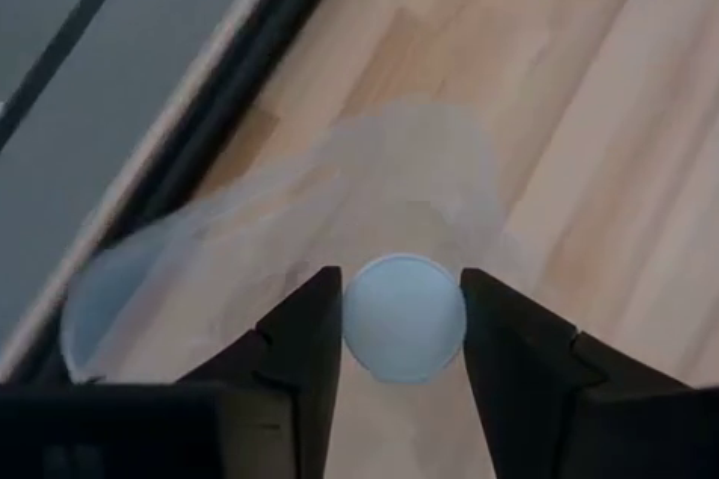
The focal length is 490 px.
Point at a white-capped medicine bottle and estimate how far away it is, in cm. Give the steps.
Location: (404, 318)
Edge pixels: (404, 254), (404, 383)
Size in the image = 383 - 254 = 129 px
True size ≈ 2.6 cm
Distance = focal length · true size / size in the image = 490 · 2.6 / 129 = 9.9 cm
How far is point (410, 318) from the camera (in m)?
0.101
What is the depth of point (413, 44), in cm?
23.6
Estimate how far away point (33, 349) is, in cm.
21.7
